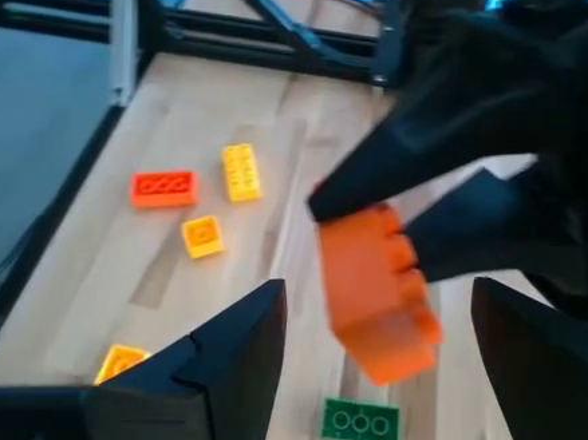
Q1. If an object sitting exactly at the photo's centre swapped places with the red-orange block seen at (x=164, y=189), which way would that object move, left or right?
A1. left

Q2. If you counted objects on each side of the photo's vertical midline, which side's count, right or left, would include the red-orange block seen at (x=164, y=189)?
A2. left

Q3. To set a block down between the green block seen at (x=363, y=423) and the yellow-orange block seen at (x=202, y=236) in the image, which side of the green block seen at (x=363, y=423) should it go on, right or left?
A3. left

